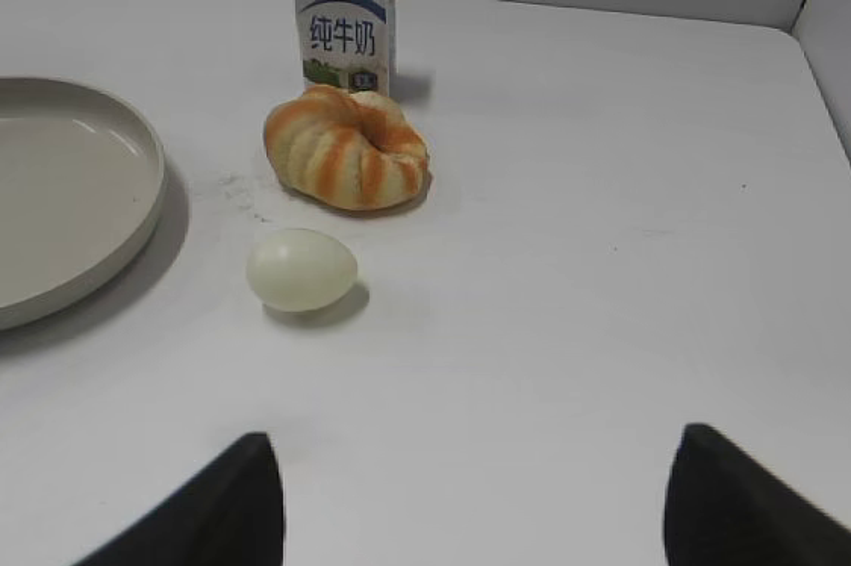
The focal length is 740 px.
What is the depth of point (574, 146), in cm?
56.5
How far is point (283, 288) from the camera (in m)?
0.393
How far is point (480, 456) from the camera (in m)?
0.383
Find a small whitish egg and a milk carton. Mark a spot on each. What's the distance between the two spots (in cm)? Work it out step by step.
Small whitish egg: at (305, 271), depth ≈ 39.4 cm
Milk carton: at (346, 41), depth ≈ 50.4 cm
Difference in the image plane ≈ 16.5 cm
Depth difference = 50.4 - 39.4 = 11.0 cm
Straight-line distance = √(difference in the image plane² + depth difference²) = √(16.5² + 11.0²) = 19.8 cm
